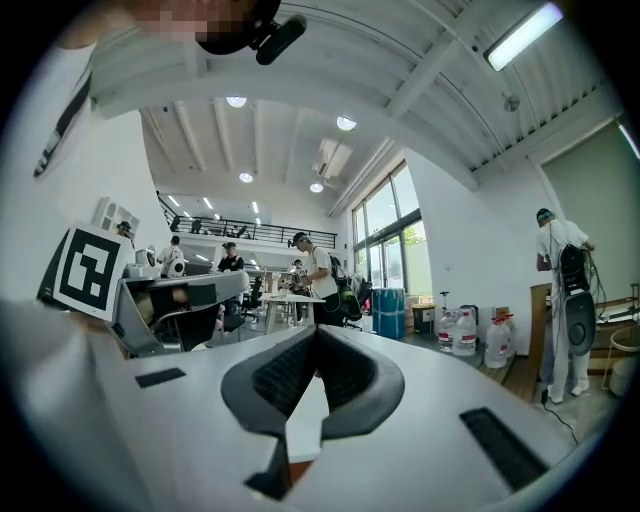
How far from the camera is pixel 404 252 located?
3.453 meters

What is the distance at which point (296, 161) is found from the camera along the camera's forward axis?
208.66 inches

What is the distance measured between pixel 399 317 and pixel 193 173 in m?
9.330

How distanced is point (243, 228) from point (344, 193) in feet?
14.973

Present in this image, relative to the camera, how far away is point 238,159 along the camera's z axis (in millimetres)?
5324

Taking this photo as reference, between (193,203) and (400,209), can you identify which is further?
(193,203)

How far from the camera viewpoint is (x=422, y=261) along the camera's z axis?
2.955m

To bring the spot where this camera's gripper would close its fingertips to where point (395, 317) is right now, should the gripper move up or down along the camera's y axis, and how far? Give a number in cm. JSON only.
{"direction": "down", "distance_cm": 103.8}

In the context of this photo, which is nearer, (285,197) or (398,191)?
(398,191)

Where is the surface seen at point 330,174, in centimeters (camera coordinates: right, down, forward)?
(34.6, -280.8, 501.5)

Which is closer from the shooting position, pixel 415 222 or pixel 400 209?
pixel 415 222

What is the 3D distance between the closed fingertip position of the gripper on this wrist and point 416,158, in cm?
408.3

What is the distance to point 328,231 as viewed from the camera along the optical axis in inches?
267.13

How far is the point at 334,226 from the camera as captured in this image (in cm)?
688.0

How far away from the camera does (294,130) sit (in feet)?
13.338

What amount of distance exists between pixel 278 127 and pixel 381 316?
5997 millimetres

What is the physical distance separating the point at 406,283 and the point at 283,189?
239.48 inches

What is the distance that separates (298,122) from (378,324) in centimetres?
563.2

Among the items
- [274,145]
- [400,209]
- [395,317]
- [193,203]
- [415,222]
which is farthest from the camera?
[193,203]

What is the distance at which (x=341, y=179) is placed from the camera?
5.710 m

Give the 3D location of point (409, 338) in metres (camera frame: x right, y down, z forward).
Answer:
(1.497, 1.440, 2.139)

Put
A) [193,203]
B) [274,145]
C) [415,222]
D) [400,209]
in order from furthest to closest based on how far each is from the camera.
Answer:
[193,203] → [274,145] → [400,209] → [415,222]

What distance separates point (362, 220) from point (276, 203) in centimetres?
373.5

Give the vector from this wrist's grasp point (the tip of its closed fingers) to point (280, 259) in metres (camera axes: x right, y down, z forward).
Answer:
(-1.851, 0.233, 6.723)

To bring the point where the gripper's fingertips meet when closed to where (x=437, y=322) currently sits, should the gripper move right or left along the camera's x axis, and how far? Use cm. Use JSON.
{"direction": "right", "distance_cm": 210.8}

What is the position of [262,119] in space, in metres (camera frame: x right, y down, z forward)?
(-1.846, -4.246, 3.681)

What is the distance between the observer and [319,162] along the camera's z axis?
441.9 cm
